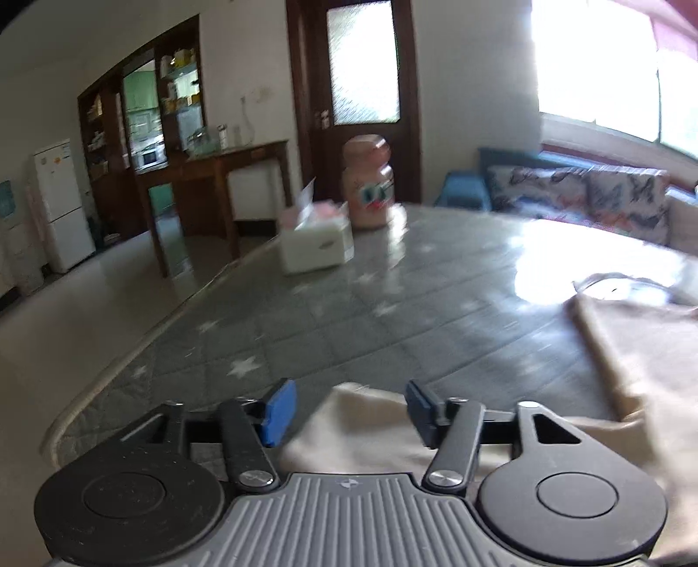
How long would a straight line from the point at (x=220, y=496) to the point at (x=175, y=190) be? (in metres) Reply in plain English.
Somewhere around 3.21 meters.
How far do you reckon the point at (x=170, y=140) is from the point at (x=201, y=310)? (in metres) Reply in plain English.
It comes to 3.02 meters.
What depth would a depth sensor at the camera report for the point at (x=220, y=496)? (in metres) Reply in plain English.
Roughly 0.05 meters.
